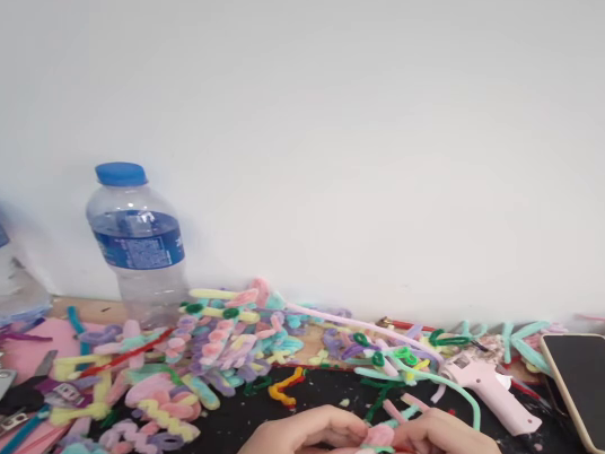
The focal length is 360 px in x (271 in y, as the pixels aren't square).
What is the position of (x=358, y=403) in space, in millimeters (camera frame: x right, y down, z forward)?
(53, 230, 313)

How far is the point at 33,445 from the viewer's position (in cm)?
28.5

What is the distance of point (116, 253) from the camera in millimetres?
347

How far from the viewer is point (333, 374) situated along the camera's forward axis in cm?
35.0

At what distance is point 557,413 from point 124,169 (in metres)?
0.487

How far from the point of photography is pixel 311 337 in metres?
0.404

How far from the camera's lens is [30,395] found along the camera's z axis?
324mm

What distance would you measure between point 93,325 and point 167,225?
7.19 inches

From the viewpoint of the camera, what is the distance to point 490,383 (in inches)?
11.80

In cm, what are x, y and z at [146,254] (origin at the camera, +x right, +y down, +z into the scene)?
(-12.9, 3.6, 34.0)

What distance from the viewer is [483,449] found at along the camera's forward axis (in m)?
0.185

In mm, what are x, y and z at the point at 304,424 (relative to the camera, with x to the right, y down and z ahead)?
(0, 182, 224)

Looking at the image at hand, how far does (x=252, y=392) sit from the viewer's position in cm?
32.6

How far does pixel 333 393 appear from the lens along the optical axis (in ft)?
1.061

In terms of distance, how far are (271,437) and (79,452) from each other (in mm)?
150
